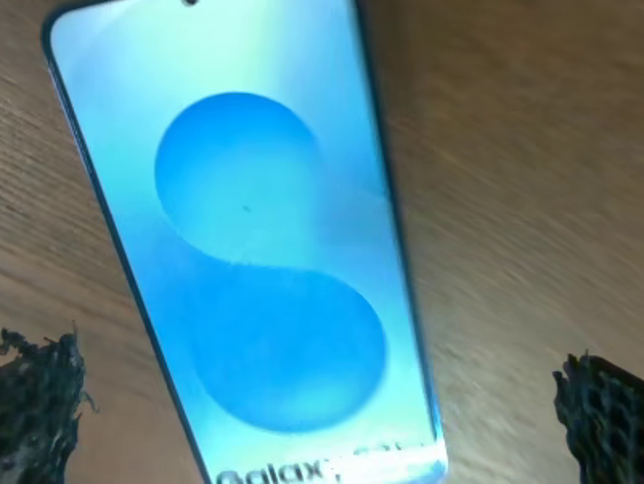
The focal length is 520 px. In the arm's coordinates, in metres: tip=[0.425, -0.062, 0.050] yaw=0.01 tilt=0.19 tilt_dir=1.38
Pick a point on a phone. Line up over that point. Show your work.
Phone: pixel (211, 66)
Where the gripper would land: (321, 269)
Offset right in the image: about -0.027 m
Offset up in the image: about 0.054 m
Image right, in the arm's axes = (cos(yaw), sin(yaw)) = (cos(0.01), sin(0.01)) = (1.000, 0.010)
Image up, in the arm's axes = (-sin(yaw), cos(yaw)) = (-0.010, 1.000)
Move = offset right * image right + offset up * image up = -0.027 * (1.000, 0.010) + 0.054 * (-0.010, 1.000) = (-0.028, 0.054) m
Goal = tip + move = (0.425, -0.062) + (-0.028, 0.054) = (0.397, -0.008) m
Distance to move = sqrt((-0.028)^2 + 0.054^2) = 0.061 m
Lined up already (within 0.02 m)? 0.061 >= 0.02, so no
